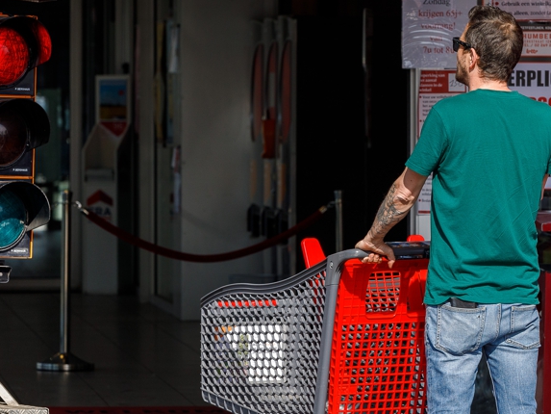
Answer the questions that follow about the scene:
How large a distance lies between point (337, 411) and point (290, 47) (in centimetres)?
1321

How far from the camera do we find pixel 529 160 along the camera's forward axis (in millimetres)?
10364

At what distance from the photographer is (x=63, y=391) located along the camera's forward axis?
1858 cm

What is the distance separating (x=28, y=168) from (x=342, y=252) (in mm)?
1713

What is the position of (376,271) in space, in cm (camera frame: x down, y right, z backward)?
(23, 36, -1072)

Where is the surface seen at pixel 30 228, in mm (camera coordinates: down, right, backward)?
(83, -938, -11554)

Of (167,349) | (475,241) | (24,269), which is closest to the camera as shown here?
(475,241)

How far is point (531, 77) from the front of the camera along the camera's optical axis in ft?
48.8

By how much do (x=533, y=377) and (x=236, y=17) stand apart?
15778mm

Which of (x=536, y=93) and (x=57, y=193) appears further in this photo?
(x=57, y=193)

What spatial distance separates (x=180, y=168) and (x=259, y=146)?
85 cm

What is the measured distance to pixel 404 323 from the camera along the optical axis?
10.8m

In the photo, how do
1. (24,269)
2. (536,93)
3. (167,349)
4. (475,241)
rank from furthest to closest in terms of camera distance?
(24,269) > (167,349) > (536,93) > (475,241)

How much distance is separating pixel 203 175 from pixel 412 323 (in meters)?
15.4

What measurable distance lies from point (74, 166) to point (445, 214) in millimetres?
20244

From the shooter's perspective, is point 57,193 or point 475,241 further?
point 57,193

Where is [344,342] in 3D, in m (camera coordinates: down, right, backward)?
(0.48, 0.24, -10.63)

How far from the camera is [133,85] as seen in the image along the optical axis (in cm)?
3038

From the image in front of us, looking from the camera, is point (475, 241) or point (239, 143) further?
point (239, 143)

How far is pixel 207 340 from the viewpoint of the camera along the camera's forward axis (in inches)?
465

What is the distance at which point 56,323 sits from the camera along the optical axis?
24.8m

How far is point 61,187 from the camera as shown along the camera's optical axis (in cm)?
3022

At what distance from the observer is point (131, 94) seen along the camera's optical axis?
3028cm
